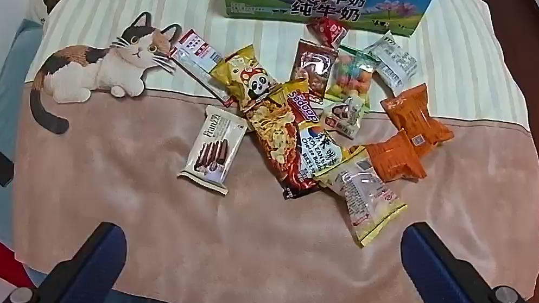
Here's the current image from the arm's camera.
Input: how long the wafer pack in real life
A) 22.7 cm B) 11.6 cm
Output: B
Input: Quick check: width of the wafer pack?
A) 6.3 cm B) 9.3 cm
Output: A
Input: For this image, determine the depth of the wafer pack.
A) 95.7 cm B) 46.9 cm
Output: B
